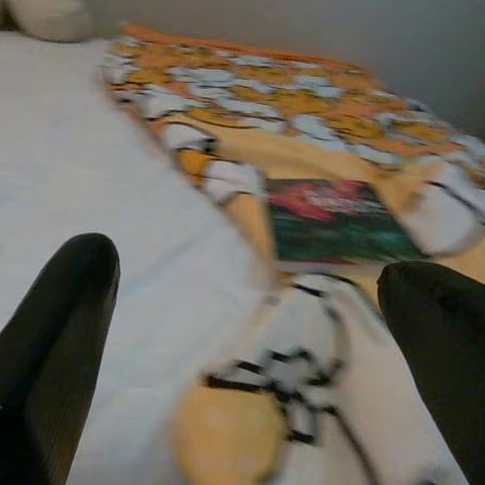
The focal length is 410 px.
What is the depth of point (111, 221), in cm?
42.6
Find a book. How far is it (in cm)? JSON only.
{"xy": [334, 218], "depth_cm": 42.6}
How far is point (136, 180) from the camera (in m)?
0.506
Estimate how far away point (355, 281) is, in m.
0.339
